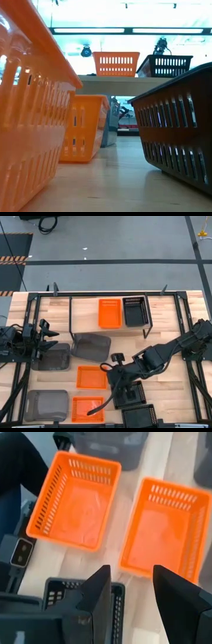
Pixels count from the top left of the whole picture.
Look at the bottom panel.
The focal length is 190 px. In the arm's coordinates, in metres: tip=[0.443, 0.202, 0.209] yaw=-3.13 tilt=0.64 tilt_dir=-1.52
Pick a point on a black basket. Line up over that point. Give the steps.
Black basket: pixel (52, 590)
Spot straight below the gripper: (126, 586)
Offset right in the image ≈ -0.108 m
Offset up in the image ≈ -0.008 m
Image right, in the arm's axes = (cos(yaw), sin(yaw)) = (cos(-3.13), sin(-3.13)) = (-1.000, -0.012)
Image up, in the arm's axes = (-sin(yaw), cos(yaw)) = (0.012, -1.000)
Move = offset right × image right + offset up × image up = -0.108 × (-1.000, -0.012) + (-0.008) × (0.012, -1.000) = (0.108, 0.009) m
New position = tip + move = (0.443, 0.202) + (0.108, 0.009) = (0.551, 0.211) m
Distance to move = √(0.108² + 0.009²) = 0.108 m
Lined up already (within 0.02 m)? 0.108 ≥ 0.02, so no
